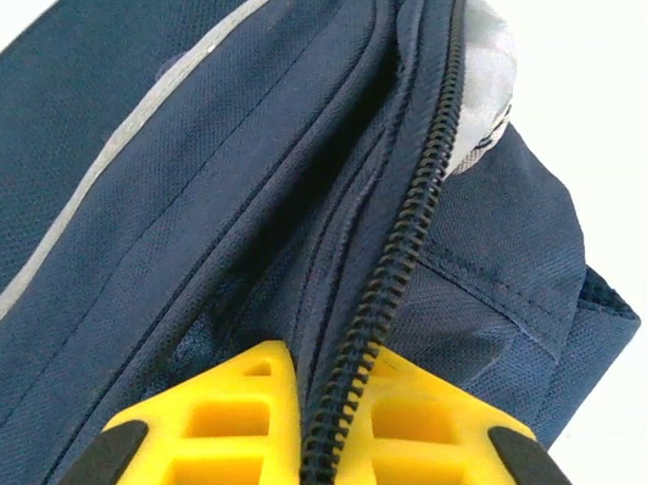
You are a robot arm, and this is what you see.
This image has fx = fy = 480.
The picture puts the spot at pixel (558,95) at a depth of 38.1 centimeters.
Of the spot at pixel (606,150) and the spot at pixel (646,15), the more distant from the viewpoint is the spot at pixel (646,15).
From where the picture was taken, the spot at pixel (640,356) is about 33.3 centimeters away.
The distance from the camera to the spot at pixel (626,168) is 37.8 centimeters.
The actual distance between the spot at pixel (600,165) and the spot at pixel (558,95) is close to 6.4 centimeters.
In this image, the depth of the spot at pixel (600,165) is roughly 37.2 centimeters.
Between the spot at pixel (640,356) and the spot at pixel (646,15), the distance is 32.1 centimeters.
